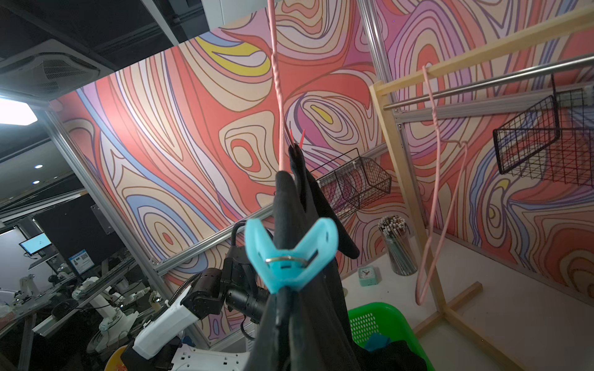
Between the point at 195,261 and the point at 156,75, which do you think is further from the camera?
the point at 195,261

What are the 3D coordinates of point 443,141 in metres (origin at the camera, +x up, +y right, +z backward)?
(0.134, 0.514, -0.681)

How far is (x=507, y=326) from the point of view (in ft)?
1.630

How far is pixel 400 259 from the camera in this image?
2.341 feet

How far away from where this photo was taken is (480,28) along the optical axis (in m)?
0.479

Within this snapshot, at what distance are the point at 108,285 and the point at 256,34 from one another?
3.212ft

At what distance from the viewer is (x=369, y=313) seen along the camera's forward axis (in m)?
0.578

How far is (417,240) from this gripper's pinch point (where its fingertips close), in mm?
504

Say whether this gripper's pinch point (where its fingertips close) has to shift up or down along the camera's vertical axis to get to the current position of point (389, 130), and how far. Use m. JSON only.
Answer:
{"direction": "up", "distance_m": 0.152}

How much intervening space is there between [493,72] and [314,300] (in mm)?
692

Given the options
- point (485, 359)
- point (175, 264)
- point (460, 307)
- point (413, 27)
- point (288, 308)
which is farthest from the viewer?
point (175, 264)

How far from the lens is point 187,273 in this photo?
752 mm

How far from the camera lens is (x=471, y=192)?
665 mm

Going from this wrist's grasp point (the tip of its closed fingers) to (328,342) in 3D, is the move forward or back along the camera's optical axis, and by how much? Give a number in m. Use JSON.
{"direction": "back", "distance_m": 0.028}

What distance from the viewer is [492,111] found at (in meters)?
0.491

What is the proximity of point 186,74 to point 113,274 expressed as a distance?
73.9cm

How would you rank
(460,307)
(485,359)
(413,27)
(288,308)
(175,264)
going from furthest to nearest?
(175,264)
(413,27)
(460,307)
(485,359)
(288,308)

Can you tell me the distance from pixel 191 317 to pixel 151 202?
1.308 feet

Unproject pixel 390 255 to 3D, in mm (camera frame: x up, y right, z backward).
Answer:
(-233, 366, -735)

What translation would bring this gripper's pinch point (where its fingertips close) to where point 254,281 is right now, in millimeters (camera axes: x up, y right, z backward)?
(-130, -71, -325)

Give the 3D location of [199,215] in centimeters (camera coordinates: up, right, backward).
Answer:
(-9.6, -30.4, -71.9)

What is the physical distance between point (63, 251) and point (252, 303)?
668 millimetres

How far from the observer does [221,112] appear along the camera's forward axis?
0.676 meters

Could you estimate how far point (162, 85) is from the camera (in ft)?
2.055

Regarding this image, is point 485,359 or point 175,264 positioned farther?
point 175,264

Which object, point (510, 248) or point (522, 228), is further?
point (510, 248)

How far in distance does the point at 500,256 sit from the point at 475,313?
0.790ft
